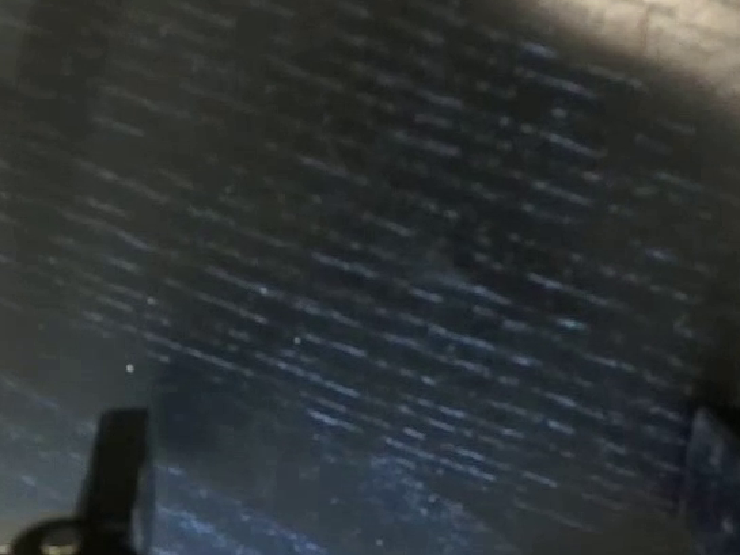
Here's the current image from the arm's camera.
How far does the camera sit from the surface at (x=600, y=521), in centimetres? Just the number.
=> 17.1
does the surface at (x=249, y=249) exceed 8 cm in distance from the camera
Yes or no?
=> yes
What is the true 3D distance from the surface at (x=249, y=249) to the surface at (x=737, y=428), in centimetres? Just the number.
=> 7.9
